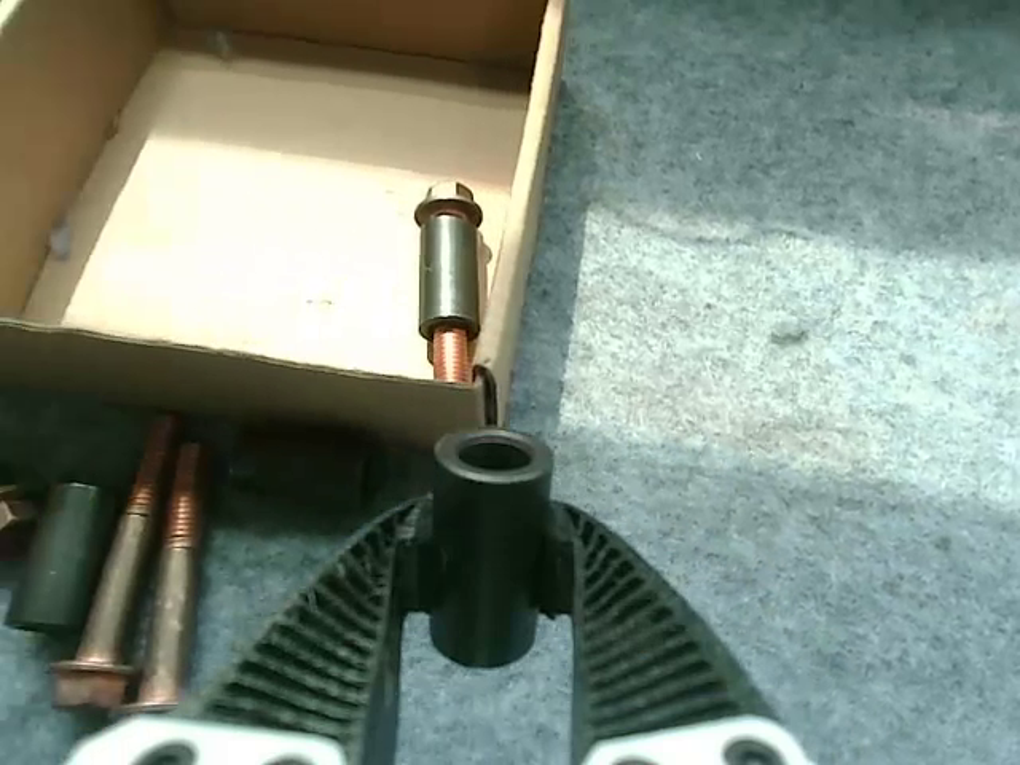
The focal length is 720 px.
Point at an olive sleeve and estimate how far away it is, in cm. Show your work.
Location: (48, 557)
Edge pixels: (41, 631), (87, 485)
Span in pixels = √((87 - 41)² + (631 - 485)²) = 153 px
Physical span ≈ 3.5 cm
Distance from the camera = focal length × physical span / span in pixels = 720 × 3.5 / 153 = 16.5 cm
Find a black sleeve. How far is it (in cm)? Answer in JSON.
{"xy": [490, 477], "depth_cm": 10.0}
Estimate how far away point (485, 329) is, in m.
0.16
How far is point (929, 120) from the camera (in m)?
0.26
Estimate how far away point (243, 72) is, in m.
0.26
